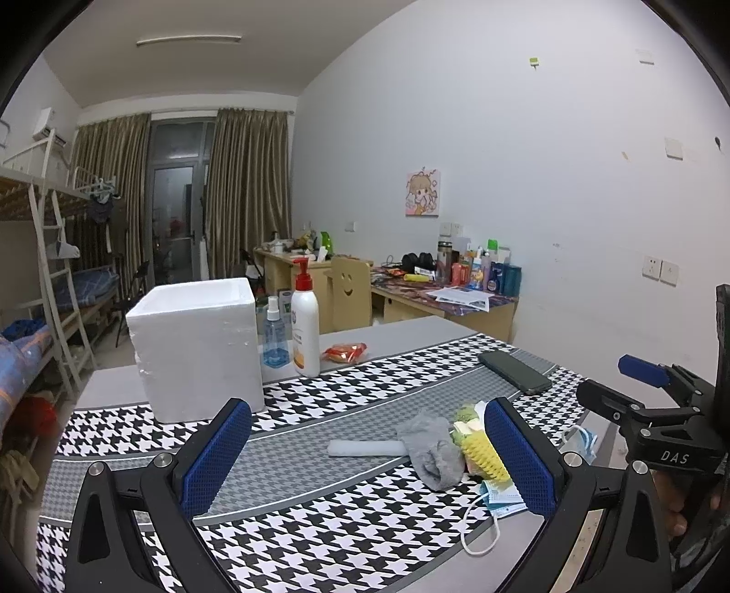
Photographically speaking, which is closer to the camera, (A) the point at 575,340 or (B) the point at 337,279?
(A) the point at 575,340

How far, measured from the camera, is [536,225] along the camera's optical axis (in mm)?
1098

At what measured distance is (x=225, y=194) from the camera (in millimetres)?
3119

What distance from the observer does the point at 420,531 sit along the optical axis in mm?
200

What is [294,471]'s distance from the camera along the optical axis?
0.269 meters

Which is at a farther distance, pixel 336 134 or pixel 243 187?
pixel 243 187

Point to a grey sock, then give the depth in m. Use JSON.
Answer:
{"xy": [431, 449], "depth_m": 0.265}

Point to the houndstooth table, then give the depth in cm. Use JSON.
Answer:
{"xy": [320, 538], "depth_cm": 19.0}

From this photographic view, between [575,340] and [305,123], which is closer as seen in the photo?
[575,340]

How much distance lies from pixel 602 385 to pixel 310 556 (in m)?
0.258

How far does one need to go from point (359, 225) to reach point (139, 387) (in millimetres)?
2185

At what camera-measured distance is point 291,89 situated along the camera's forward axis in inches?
115.27

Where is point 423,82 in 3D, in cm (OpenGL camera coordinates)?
(39.5, 165.5, -142.8)

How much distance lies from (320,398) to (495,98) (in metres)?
1.671

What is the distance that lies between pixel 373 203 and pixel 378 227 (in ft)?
0.717

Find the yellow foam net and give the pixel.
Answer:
(484, 456)

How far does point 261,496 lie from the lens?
0.750 feet

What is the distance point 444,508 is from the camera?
226 mm

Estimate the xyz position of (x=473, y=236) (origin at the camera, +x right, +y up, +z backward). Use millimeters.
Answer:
(581, 442, -1415)

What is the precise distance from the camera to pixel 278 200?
11.652 feet
